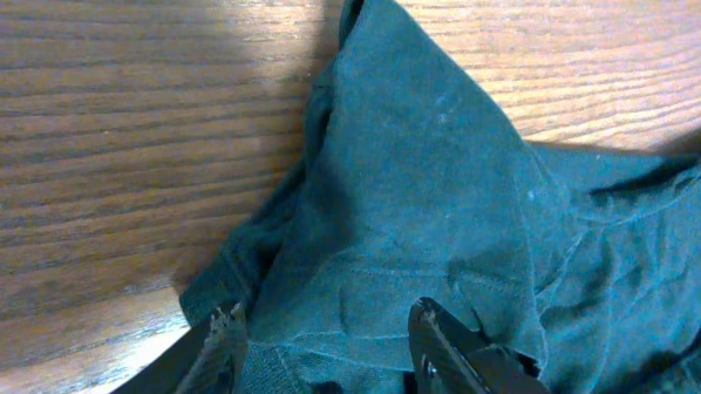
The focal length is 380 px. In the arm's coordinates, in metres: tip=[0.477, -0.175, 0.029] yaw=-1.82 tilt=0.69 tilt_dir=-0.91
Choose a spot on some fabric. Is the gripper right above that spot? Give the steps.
Fabric: pixel (540, 235)
Spot straight below the gripper: (290, 298)
Offset right in the image ≈ 0.123 m
Offset up in the image ≈ 0.017 m
Image right, in the arm's axes = (cos(yaw), sin(yaw)) = (cos(-1.82), sin(-1.82)) = (-0.247, -0.969)
Image up, in the arm's axes = (-sin(yaw), cos(yaw)) = (0.969, -0.247)
Move = offset right · image right + offset up · image up = 0.123 · (-0.247, -0.969) + 0.017 · (0.969, -0.247) = (-0.014, -0.123) m
Goal = tip + move = (0.477, -0.175) + (-0.014, -0.123) = (0.463, -0.298) m
Length of the move = √((-0.014)² + (-0.123)²) = 0.124 m
Lined up (within 0.02 m)? 0.124 ≥ 0.02, so no
